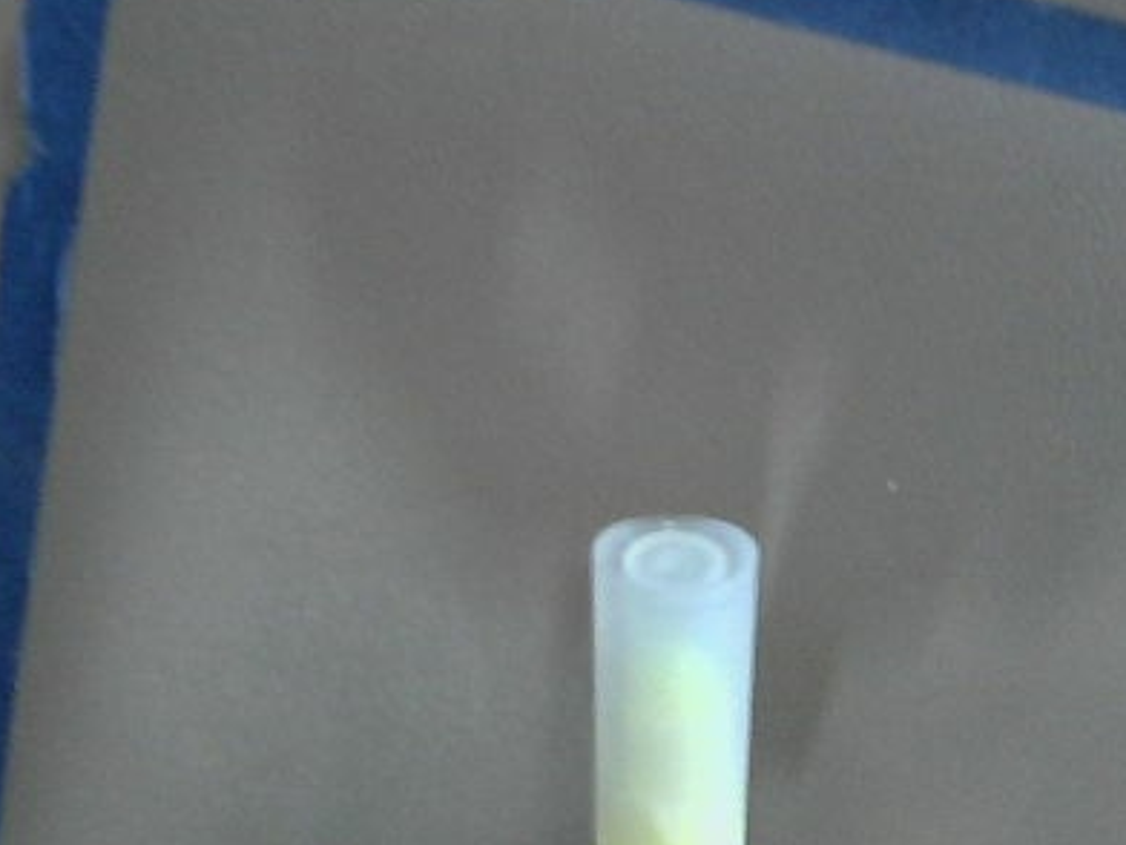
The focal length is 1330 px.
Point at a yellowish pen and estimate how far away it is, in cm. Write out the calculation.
Pixel: (673, 579)
Edge pixels: (596, 788), (745, 788)
Size in pixels = 745 - 596 = 149 px
True size ≈ 1.7 cm
Depth = focal length * true size / size in pixels = 1330 * 1.7 / 149 = 15.2 cm
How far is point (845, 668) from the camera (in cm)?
19.4
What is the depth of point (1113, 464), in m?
0.18
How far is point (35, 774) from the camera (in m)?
0.20
